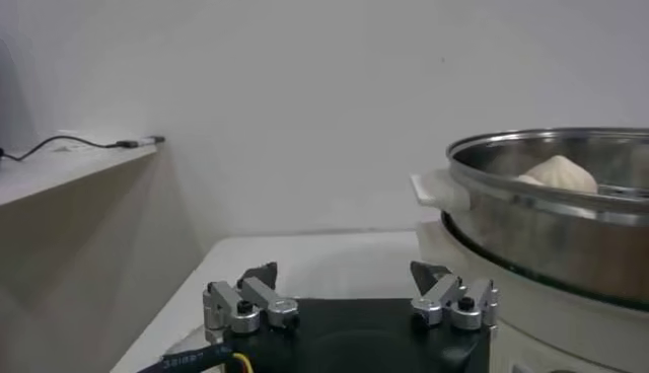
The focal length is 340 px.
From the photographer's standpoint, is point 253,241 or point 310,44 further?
point 253,241

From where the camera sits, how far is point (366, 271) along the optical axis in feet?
1.799

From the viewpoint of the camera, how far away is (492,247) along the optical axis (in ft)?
0.899

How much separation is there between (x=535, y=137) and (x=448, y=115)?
20.9cm

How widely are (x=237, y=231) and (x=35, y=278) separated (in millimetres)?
537

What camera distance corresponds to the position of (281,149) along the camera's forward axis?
0.659m

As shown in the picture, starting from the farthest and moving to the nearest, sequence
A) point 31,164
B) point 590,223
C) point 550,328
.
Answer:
point 31,164
point 550,328
point 590,223

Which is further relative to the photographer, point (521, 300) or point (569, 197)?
point (521, 300)

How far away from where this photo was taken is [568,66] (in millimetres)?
570

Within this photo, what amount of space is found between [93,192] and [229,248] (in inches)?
13.26

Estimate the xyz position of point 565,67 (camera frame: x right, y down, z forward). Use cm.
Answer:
(41.5, -21.5, 57.1)

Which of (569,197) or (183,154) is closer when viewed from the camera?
(569,197)

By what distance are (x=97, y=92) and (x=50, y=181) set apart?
296 mm

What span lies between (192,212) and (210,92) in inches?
10.06

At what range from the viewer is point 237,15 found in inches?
23.27

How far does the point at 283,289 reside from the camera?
51.9 centimetres

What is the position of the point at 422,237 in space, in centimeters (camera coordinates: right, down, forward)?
(10.3, 4.8, 35.4)

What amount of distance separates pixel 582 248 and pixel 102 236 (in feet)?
2.838

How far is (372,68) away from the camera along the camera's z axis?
0.598m

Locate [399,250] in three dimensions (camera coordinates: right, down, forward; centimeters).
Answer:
(13.4, 10.6, 60.2)

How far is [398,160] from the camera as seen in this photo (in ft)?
2.118

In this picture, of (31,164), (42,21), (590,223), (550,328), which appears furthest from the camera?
(42,21)

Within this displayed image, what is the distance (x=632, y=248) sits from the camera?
204mm
